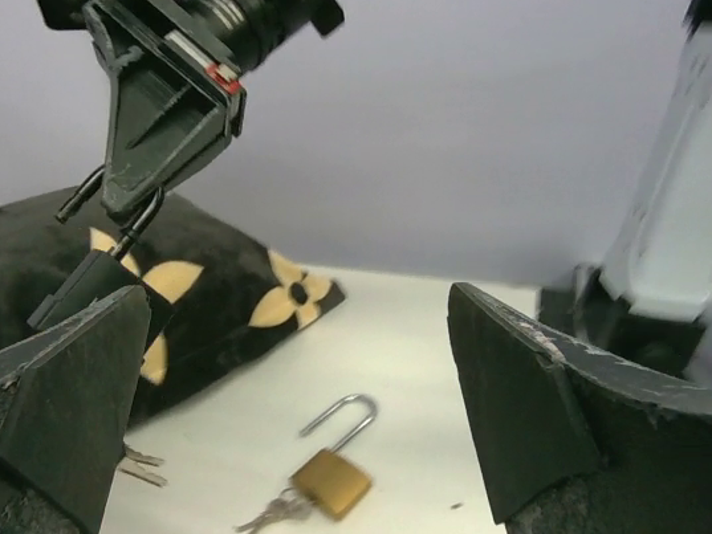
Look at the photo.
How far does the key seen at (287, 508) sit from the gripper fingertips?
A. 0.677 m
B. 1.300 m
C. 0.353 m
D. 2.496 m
C.
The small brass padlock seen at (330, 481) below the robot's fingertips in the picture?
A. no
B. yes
B.
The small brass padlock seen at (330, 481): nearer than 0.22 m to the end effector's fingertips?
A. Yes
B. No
B.
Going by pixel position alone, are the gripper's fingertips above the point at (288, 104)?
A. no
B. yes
A.
